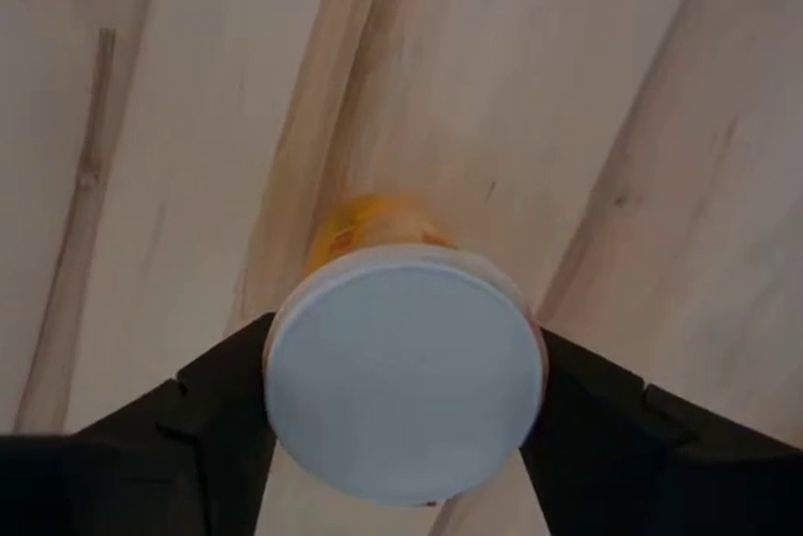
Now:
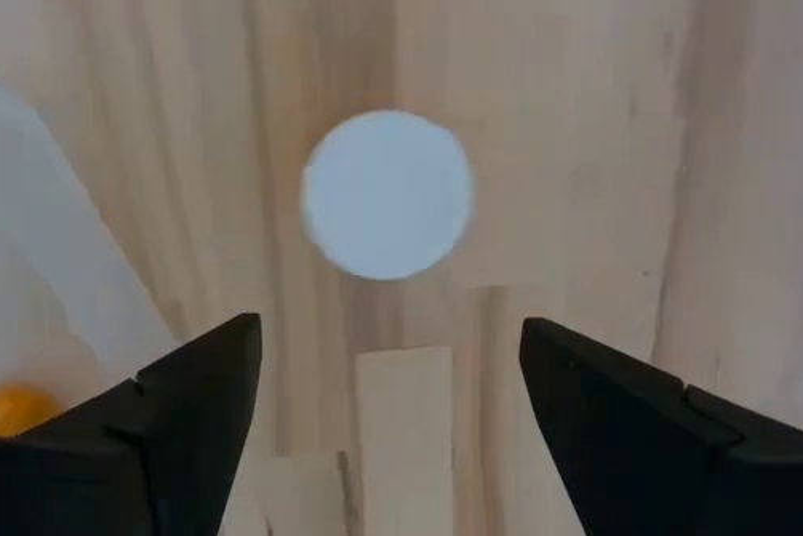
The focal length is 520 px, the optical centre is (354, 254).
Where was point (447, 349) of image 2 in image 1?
out of view
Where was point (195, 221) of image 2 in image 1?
out of view
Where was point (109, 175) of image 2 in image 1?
out of view
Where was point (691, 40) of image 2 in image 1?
out of view
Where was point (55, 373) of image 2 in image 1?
out of view
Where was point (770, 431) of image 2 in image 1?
on the gripper
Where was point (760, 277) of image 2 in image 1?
[794, 28]
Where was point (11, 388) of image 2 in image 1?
out of view
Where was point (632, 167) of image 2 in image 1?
out of view
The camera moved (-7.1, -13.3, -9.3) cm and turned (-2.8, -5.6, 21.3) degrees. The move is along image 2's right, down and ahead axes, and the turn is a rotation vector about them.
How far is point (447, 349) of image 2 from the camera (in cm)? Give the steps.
Match in image 1: out of view, so can't triangulate
Depth by eye ≈ 22.9 cm
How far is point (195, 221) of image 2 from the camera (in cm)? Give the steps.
Match in image 1: out of view, so can't triangulate
Depth by eye ≈ 20.1 cm
